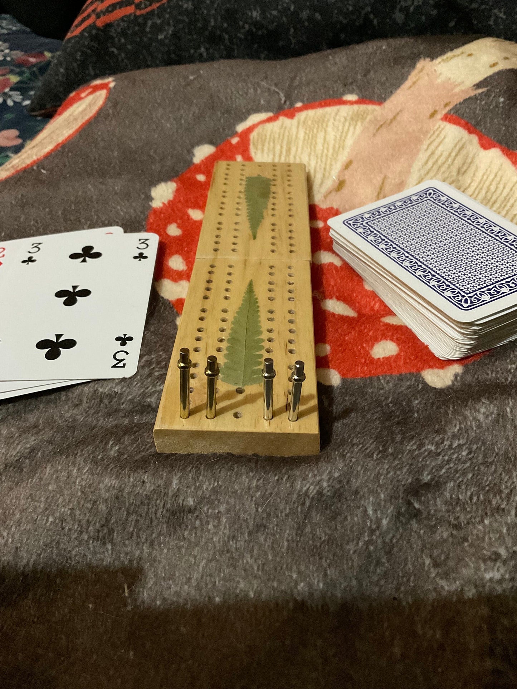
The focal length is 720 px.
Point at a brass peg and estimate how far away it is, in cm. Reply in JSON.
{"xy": [184, 382], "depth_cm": 27.5}
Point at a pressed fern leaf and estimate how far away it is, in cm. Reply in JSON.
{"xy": [244, 343], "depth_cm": 31.1}
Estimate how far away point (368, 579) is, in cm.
25.5
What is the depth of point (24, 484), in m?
0.279
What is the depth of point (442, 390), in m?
0.304
